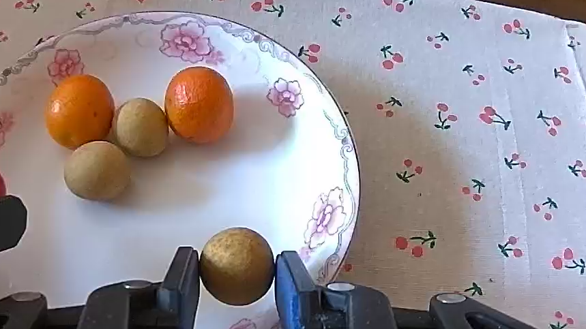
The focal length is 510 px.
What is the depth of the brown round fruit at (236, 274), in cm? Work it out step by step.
Real size ≈ 2.2 cm
Endpoints: (236, 227), (236, 306)
Apparent size = 306 − 227 = 79 px
Distance from the camera = focal length × real size / apparent size = 510 × 2.2 / 79 = 14.2 cm
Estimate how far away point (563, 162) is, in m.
0.232
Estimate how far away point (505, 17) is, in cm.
28.8
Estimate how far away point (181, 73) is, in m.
0.227
